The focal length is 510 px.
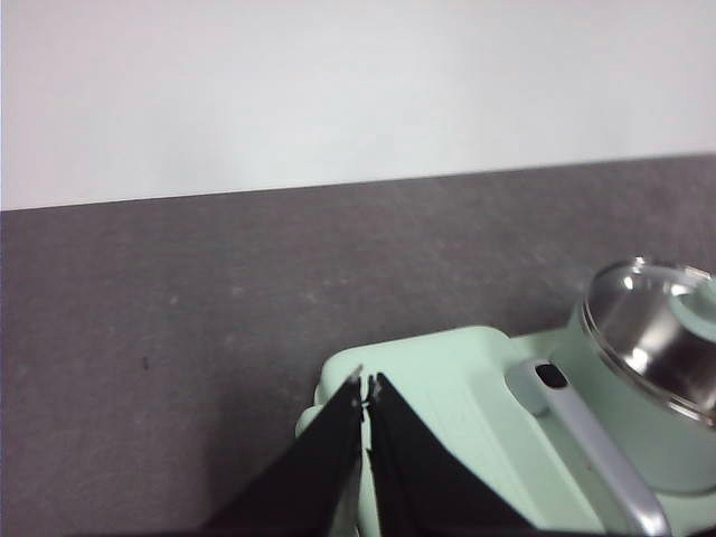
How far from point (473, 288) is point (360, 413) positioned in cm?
52.1

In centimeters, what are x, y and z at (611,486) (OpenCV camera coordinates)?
(14.2, 12.6, 29.6)

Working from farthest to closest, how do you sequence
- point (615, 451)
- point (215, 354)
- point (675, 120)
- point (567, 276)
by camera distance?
point (675, 120), point (567, 276), point (215, 354), point (615, 451)

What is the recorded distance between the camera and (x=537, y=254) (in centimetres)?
67.1

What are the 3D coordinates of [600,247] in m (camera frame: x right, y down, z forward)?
(0.319, -0.029, 0.698)

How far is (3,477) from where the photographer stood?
1.247 ft

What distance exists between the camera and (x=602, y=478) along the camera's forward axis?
11.83 inches

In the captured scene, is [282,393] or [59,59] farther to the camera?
[59,59]

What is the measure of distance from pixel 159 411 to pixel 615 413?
360 millimetres

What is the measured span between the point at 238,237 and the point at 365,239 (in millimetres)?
158

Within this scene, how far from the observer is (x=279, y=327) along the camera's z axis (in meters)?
0.524

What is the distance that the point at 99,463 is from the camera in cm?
39.7

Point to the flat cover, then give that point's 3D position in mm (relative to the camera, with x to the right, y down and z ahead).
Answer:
[448, 392], at (60, 91, 374)

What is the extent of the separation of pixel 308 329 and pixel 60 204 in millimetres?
367

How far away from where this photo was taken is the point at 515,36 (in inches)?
27.17

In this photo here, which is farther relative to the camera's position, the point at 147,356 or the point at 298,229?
the point at 298,229

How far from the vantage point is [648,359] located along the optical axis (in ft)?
1.490

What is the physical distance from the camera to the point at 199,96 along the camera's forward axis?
23.90 inches
